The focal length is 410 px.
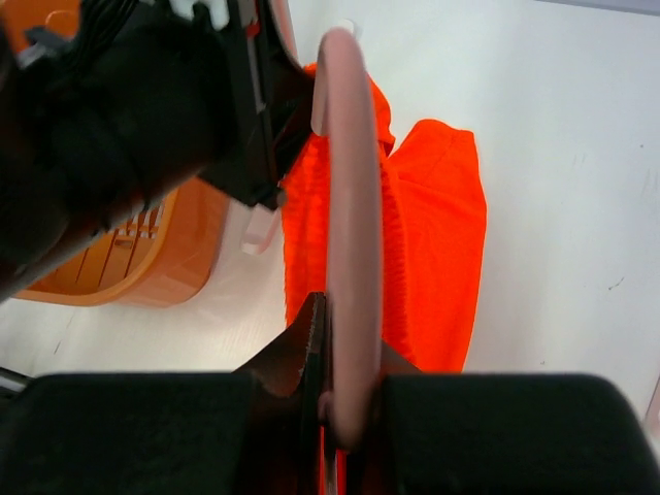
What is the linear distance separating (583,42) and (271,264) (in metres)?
0.535

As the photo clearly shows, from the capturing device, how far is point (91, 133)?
122 mm

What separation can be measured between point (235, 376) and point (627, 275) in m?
0.565

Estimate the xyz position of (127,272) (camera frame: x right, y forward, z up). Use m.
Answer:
(-0.262, 0.509, -0.026)

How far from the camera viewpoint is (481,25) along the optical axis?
58.8 cm

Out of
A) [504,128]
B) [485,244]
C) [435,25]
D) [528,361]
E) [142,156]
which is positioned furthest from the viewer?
[435,25]

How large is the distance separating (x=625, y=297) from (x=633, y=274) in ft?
0.100

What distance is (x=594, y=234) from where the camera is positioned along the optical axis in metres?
0.489

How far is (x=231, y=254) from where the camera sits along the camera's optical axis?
523 millimetres

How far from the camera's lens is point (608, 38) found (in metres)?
0.563

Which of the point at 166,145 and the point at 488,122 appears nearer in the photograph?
the point at 166,145

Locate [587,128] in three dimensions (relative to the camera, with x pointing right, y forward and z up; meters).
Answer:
(0.335, 0.528, 0.163)

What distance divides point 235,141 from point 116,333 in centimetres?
44.7

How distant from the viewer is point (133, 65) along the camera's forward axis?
13.3cm

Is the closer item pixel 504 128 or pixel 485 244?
pixel 485 244

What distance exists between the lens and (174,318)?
1.664 ft

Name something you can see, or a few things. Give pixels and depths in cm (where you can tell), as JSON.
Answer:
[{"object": "pale-pink hanger", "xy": [348, 175]}, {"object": "shorts", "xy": [438, 237], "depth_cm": 46.6}]

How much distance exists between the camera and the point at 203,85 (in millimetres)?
146
